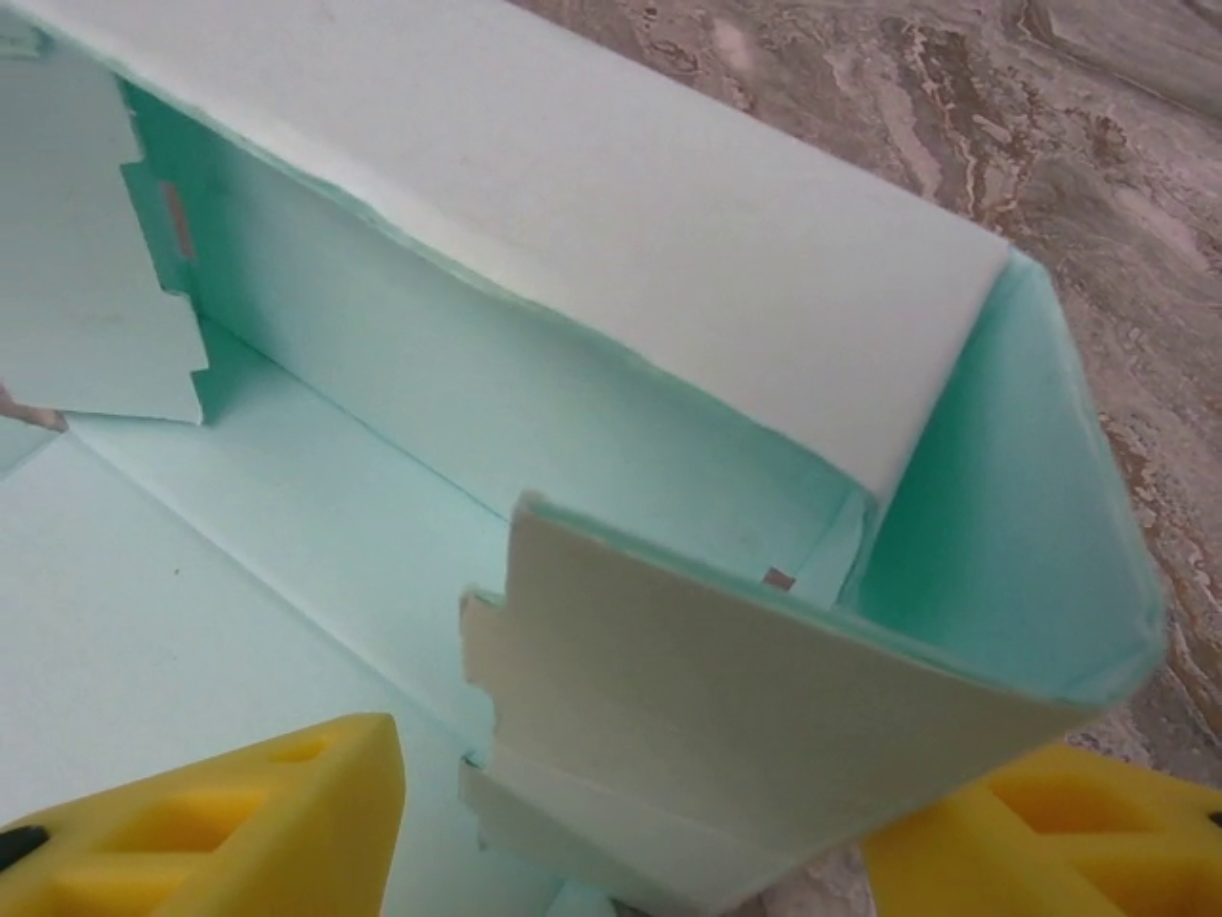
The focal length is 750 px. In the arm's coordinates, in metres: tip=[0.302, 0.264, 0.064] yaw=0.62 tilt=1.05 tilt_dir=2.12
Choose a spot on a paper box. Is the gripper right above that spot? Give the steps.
Paper box: pixel (485, 266)
Going straight down, the gripper lands at: (621, 741)
Offset right in the picture ≈ -0.018 m
Offset up in the picture ≈ 0.026 m
Picture right, in the arm's axes = (cos(yaw), sin(yaw)) = (cos(0.62), sin(0.62)) = (0.814, 0.581)
Picture up, in the arm's axes = (-sin(yaw), cos(yaw)) = (-0.581, 0.814)
Move = offset right · picture right + offset up · picture up = -0.018 · (0.814, 0.581) + 0.026 · (-0.581, 0.814) = (-0.030, 0.011) m
New position = tip + move = (0.302, 0.264) + (-0.030, 0.011) = (0.272, 0.275) m
Distance to move = √((-0.030)² + 0.011²) = 0.032 m
Lined up (within 0.02 m)? 0.032 ≥ 0.02, so no
